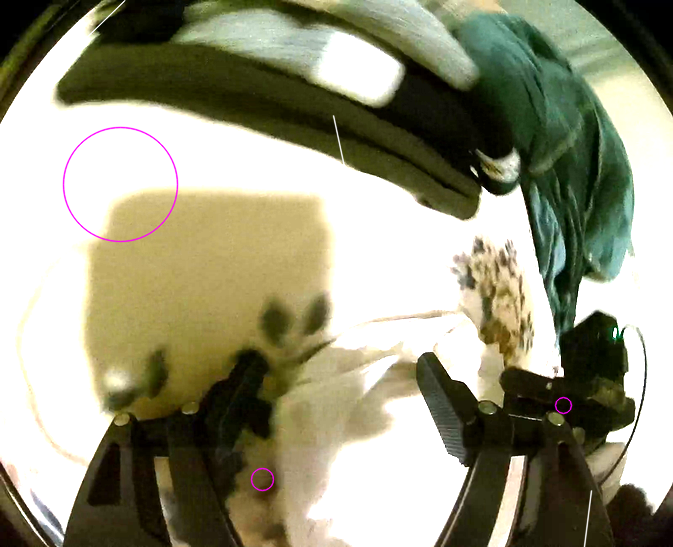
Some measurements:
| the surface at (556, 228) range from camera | 15.6 inches |
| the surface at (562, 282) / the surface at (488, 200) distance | 14.8 inches |
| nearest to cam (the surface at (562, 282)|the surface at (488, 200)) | the surface at (488, 200) |
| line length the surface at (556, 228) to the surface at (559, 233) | 0.6 inches |
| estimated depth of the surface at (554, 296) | 17.6 inches |
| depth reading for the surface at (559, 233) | 15.7 inches |
